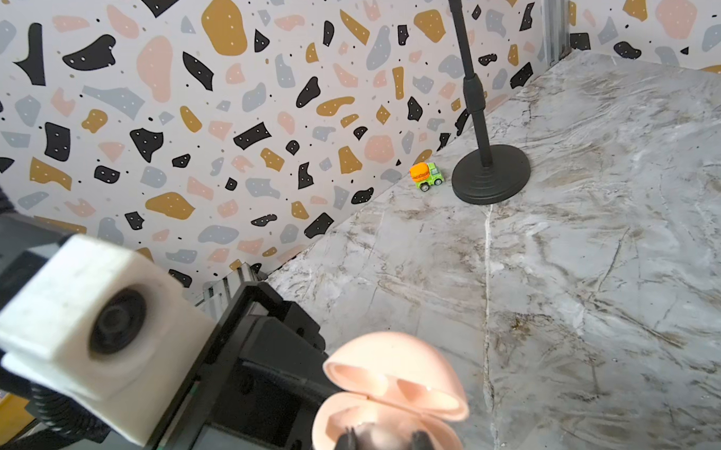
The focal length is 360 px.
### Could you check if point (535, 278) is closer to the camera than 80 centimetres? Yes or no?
Yes

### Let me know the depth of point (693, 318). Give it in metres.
0.302 metres

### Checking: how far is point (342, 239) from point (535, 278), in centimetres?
30.4 centimetres

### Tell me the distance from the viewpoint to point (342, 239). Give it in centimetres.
59.1 centimetres

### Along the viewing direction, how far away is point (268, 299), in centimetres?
18.0 centimetres

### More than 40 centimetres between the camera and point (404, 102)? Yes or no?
Yes

